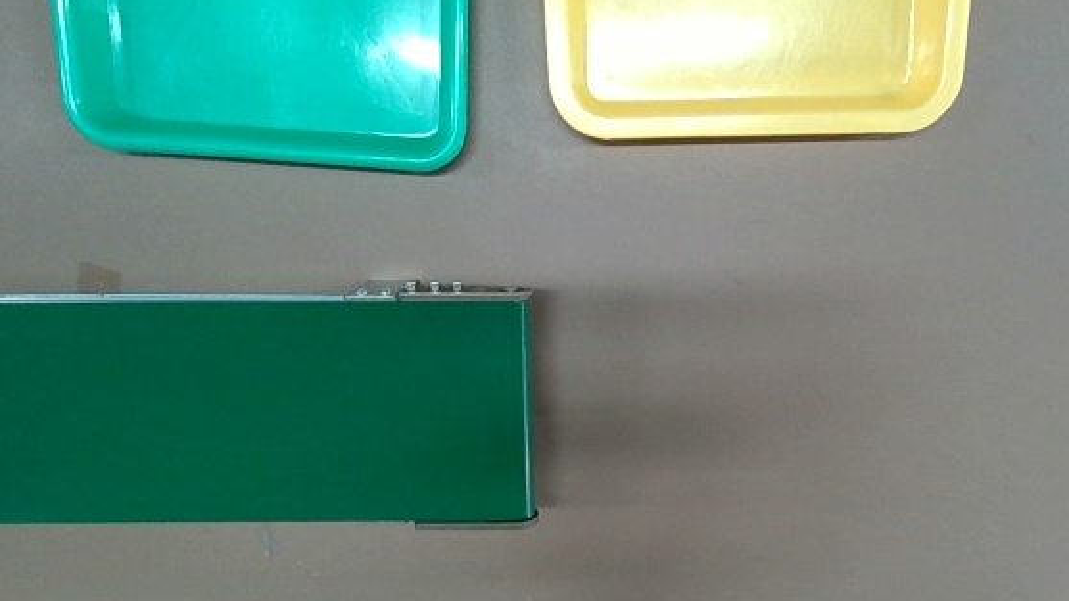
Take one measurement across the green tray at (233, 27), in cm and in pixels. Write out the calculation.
Actual size ≈ 25.1 cm
Opposite edges: (56, 35), (467, 35)
Size in pixels = 467 - 56 = 411 px
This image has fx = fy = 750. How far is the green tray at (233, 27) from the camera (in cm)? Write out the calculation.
Distance from the camera = focal length * actual size / size in pixels = 750 * 25.1 / 411 = 45.8 cm
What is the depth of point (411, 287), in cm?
50.1
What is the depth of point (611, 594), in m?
0.592
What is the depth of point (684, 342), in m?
0.539
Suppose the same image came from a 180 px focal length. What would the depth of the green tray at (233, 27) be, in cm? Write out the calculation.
Distance from the camera = focal length * actual size / size in pixels = 180 * 25.1 / 411 = 11.0 cm
